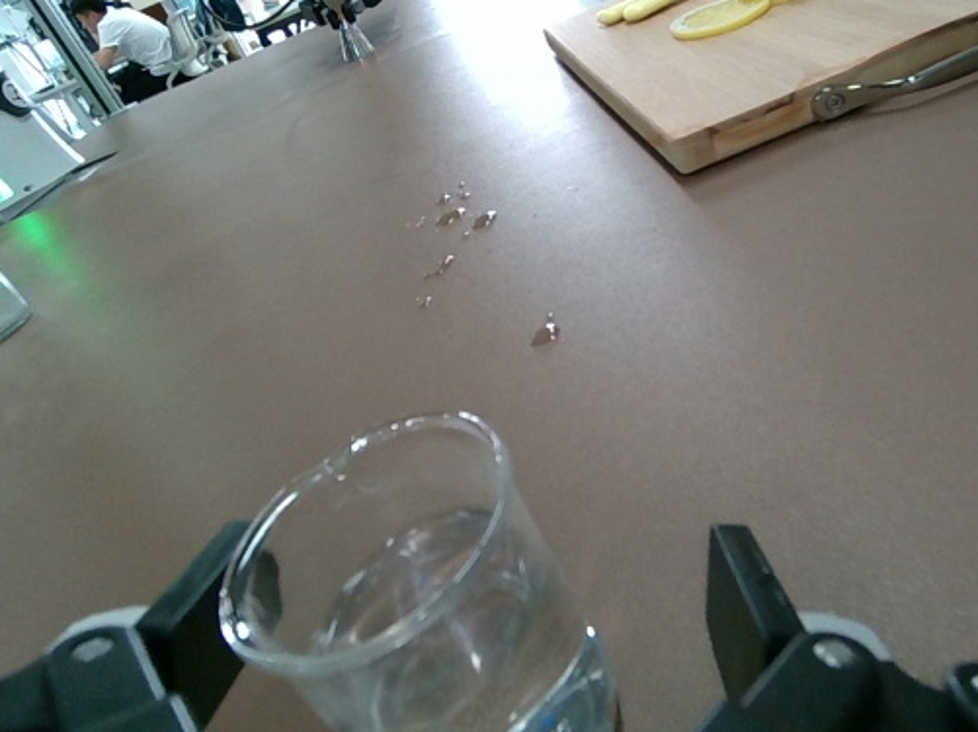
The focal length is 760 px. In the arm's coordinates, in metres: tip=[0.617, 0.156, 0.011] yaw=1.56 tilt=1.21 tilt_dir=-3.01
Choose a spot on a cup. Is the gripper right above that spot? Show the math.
Cup: at (414, 586)
Going straight down, the gripper lands at: (496, 541)
Error right in the picture ≈ -0.014 m
Error up in the picture ≈ -0.012 m
Picture right, in the arm's axes = (cos(yaw), sin(yaw)) = (cos(1.56), sin(1.56)) = (0.011, 1.000)
Picture up, in the arm's axes = (-sin(yaw), cos(yaw)) = (-1.000, 0.011)
Move = error right × picture right + error up × picture up = -0.014 × (0.011, 1.000) + (-0.012) × (-1.000, 0.011) = (0.012, -0.014) m
New position = tip + move = (0.617, 0.156) + (0.012, -0.014) = (0.629, 0.142) m
Distance to move = √(0.012² + (-0.014)²) = 0.018 m
Lined up (within 0.02 m)? 0.018 < 0.02, so yes
